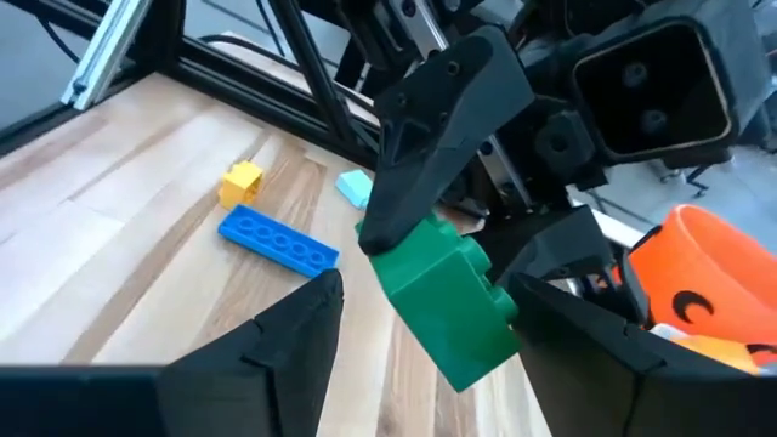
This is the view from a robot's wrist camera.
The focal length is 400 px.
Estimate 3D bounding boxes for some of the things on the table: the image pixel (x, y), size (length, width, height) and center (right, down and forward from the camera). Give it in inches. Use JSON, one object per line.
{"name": "yellow toy block", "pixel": [240, 185], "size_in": [1.3, 1.0, 1.2], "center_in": [-5.1, -1.0, 13.6]}

